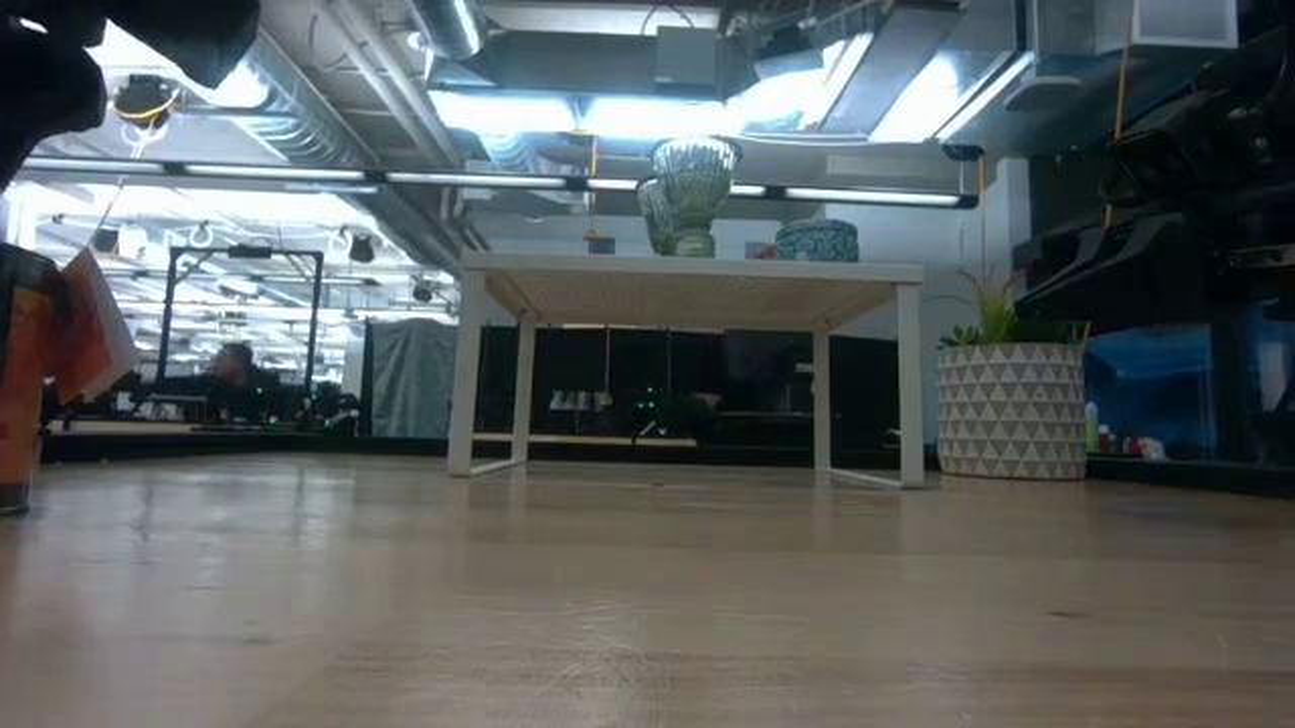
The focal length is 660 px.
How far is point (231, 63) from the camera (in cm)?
29.4
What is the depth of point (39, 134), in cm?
28.9
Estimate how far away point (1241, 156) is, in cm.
33.1
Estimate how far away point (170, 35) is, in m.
0.28
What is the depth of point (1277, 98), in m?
0.32
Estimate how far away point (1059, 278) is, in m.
0.38
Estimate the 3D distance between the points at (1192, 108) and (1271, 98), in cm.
3.0
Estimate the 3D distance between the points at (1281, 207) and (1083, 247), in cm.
9.7
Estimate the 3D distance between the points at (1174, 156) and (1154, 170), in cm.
1.8
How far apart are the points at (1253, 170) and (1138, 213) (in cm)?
5.6
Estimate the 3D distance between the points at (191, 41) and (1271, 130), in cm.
49.9
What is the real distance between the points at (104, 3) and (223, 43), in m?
0.05
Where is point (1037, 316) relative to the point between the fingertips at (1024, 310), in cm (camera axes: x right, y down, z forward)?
0.1, 0.4, -1.0
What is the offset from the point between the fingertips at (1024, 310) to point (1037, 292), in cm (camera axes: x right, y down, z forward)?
1.0, -1.1, 0.5
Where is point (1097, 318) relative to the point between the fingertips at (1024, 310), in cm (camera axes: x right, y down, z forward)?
2.9, 0.6, -1.7
